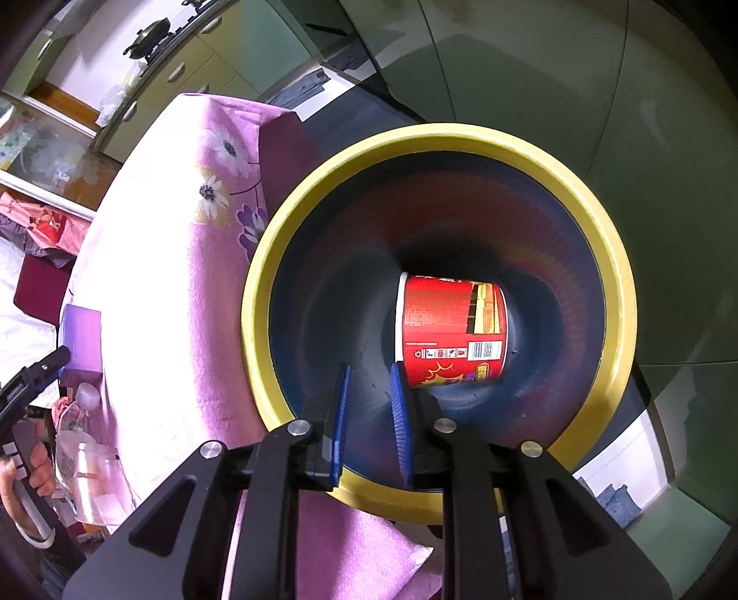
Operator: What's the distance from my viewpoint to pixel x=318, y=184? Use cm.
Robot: 17.8
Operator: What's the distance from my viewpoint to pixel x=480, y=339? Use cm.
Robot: 24.9
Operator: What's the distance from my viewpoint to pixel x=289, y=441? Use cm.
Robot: 7.0
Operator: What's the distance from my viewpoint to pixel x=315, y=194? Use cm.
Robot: 18.2
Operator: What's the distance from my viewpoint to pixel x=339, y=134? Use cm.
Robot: 108.8
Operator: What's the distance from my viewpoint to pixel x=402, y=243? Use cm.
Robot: 24.2
